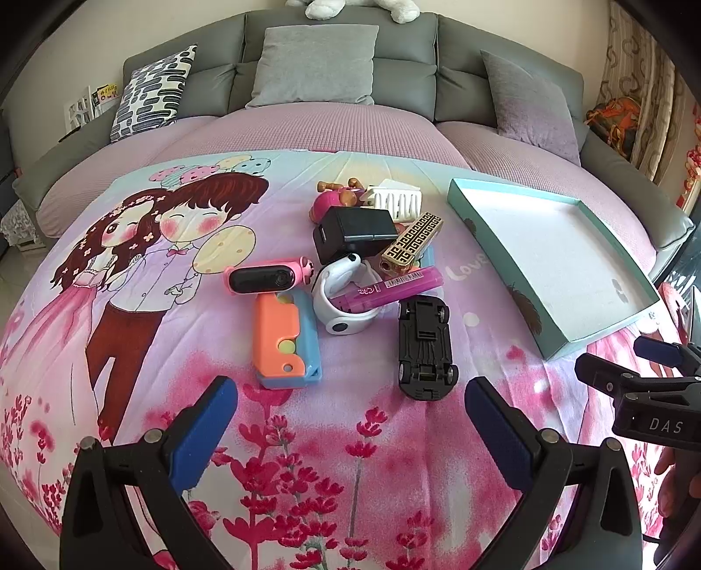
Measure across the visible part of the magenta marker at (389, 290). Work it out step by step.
Physical size ≈ 7.3 cm
Edge pixels: (337, 308), (440, 274)
Size in pixels = √((440 − 337)² + (308 − 274)²) = 108 px
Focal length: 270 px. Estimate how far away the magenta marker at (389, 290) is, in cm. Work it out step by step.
Depth = focal length × physical size ÷ size in pixels = 270 × 7.3 ÷ 108 = 18.2 cm
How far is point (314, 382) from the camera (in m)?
0.15
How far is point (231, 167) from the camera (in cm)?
33.4
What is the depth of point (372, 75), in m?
0.64
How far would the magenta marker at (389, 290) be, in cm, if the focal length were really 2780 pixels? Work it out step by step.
Depth = focal length × physical size ÷ size in pixels = 2780 × 7.3 ÷ 108 = 187.9 cm
